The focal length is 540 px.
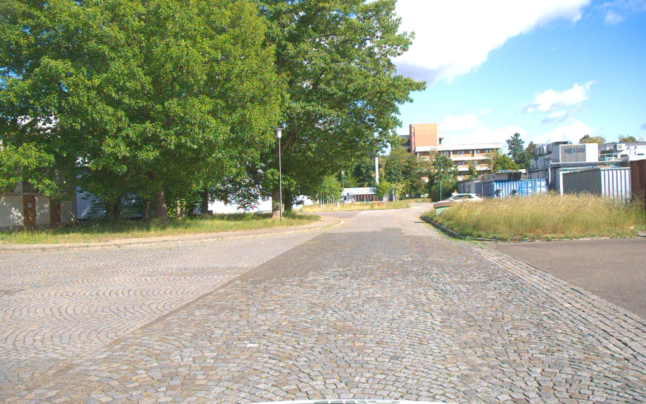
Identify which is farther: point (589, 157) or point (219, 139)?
point (589, 157)

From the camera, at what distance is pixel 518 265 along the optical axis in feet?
39.1

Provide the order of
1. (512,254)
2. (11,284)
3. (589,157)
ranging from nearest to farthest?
(11,284)
(512,254)
(589,157)

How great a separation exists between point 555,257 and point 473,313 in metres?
6.77

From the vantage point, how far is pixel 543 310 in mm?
7173

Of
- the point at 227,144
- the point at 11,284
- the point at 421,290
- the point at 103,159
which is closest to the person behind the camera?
the point at 421,290

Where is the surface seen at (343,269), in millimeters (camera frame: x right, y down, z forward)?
(334, 1463, 11814)

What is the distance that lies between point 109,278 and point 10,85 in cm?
1298

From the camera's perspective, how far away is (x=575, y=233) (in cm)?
1760

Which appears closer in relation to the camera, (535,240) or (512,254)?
(512,254)

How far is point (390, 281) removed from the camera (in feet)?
32.3

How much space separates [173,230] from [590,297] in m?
20.9

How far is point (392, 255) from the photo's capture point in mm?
14285

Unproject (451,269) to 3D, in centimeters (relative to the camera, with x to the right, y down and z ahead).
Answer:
(258, 141, 1139)

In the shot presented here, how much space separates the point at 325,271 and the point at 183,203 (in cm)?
2928

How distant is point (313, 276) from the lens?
1094 cm

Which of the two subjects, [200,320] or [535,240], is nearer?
[200,320]

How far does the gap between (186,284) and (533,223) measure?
12.9 m

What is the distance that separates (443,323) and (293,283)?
391 centimetres

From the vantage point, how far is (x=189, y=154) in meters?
22.1

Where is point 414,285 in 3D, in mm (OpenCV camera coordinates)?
(1482, 1428, 9332)

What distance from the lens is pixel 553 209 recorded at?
736 inches

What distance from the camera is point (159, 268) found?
13.2 m
